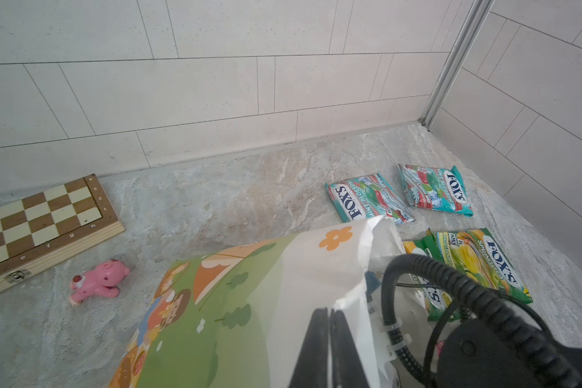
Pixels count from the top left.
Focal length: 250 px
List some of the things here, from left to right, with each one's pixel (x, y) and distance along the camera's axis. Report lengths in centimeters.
1. pink plush toy: [102, 281], 33.6 cm
2. teal red candy packet: [367, 196], 50.6 cm
3. teal red candy packet: [435, 189], 54.9 cm
4. yellow green candy packet: [475, 253], 45.7 cm

